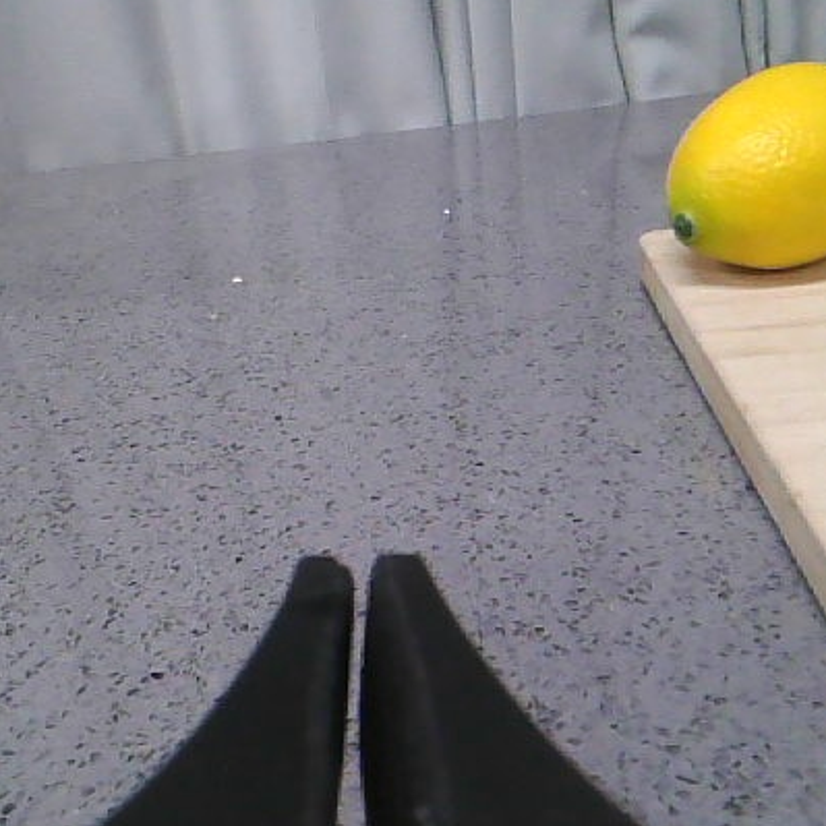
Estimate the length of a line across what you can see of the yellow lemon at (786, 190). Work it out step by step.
Physical size ≈ 6.9 cm
Endpoints: (786, 65), (786, 266)
Size in the image = 266 - 65 = 201 px
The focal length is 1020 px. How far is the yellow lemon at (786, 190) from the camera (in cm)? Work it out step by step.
Depth = focal length * physical size / size in the image = 1020 * 6.9 / 201 = 35.0 cm
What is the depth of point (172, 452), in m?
0.334
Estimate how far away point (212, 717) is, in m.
0.080
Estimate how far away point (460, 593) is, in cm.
25.1
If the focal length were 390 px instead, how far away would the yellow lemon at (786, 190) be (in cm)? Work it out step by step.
Depth = focal length * physical size / size in the image = 390 * 6.9 / 201 = 13.4 cm
